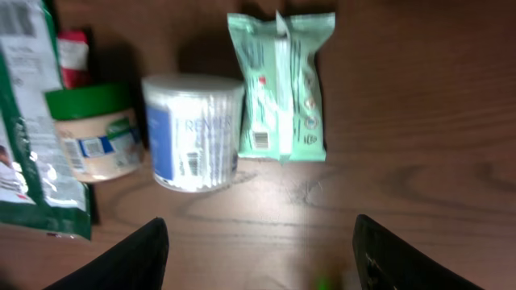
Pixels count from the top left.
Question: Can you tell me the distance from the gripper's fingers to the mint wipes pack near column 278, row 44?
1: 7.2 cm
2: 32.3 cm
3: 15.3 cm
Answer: 3

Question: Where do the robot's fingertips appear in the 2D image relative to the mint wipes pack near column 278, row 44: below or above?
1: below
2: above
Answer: 1

